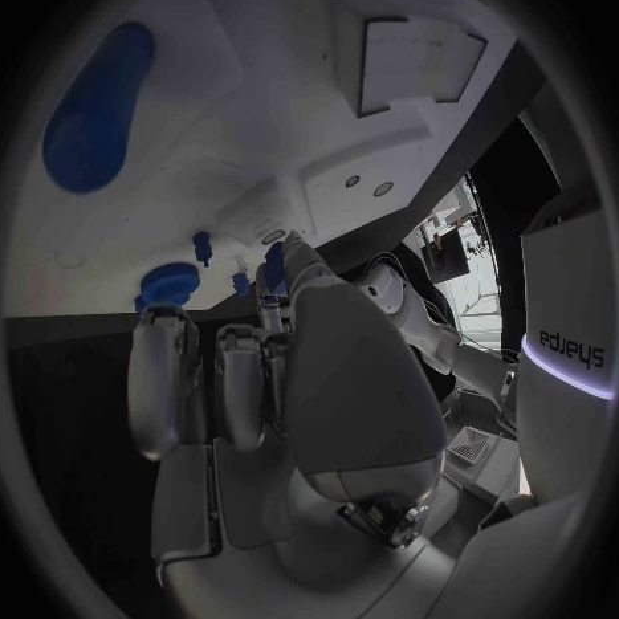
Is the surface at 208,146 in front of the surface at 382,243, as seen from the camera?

Yes.

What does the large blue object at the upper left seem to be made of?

Probably plastic

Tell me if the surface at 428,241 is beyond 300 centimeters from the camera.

No.

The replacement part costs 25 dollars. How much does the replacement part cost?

The replacement part costs 25 dollars.

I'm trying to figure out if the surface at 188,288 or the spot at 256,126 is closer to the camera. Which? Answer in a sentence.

The spot at 256,126 is closer to the camera.

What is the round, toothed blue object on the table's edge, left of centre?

A blue gear

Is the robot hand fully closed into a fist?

No, its fingers are extended rather than curled into a fist.

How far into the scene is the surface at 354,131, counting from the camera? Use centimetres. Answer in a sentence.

The depth is 9 centimeters.

